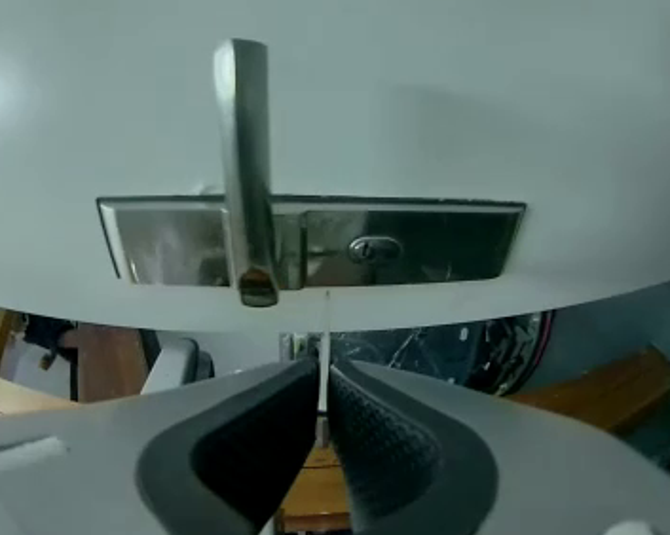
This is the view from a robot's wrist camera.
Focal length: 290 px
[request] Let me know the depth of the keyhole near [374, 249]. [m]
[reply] ~0.215 metres
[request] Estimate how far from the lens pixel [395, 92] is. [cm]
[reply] ~15.8 centimetres
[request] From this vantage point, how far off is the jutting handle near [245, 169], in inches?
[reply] ~4.6 inches
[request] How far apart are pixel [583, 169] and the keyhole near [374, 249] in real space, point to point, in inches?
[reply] ~8.1 inches
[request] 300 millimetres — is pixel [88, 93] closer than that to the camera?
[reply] yes
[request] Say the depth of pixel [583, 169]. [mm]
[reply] ~199 millimetres
